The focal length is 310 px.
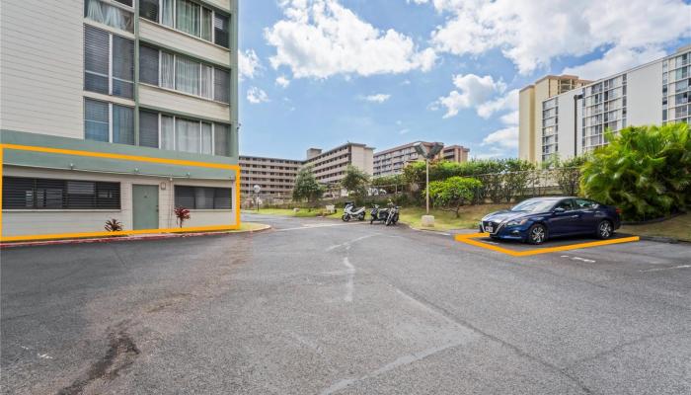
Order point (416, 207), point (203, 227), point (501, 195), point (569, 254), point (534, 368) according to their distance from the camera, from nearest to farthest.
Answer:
1. point (534, 368)
2. point (569, 254)
3. point (203, 227)
4. point (501, 195)
5. point (416, 207)

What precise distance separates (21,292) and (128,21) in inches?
539

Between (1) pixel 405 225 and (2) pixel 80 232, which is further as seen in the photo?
(1) pixel 405 225

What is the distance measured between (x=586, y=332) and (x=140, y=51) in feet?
59.4

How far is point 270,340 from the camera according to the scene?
318cm

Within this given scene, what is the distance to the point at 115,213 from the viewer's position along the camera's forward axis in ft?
42.7

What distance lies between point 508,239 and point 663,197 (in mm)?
7148

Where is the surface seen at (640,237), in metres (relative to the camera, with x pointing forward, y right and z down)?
(10.60, 10.06, 1.36)

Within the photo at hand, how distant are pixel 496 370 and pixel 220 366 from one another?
2.33 meters

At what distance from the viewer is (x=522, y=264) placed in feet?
22.2

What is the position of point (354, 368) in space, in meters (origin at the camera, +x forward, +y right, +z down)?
(2.62, 0.08, 1.45)

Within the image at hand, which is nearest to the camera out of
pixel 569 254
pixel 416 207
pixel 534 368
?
pixel 534 368

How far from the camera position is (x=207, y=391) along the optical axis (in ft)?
7.63

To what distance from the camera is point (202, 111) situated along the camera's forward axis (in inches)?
628

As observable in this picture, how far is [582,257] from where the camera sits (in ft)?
24.6

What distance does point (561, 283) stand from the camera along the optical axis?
5238 mm

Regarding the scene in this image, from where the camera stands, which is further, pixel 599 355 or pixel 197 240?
pixel 197 240

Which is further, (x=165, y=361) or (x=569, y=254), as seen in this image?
(x=569, y=254)

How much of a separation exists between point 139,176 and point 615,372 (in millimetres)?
16036

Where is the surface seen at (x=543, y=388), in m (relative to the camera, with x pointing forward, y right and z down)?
(2.32, 1.48, 1.43)

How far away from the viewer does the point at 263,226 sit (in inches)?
691

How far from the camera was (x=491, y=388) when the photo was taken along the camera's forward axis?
7.63 feet

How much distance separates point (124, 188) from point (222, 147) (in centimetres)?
509
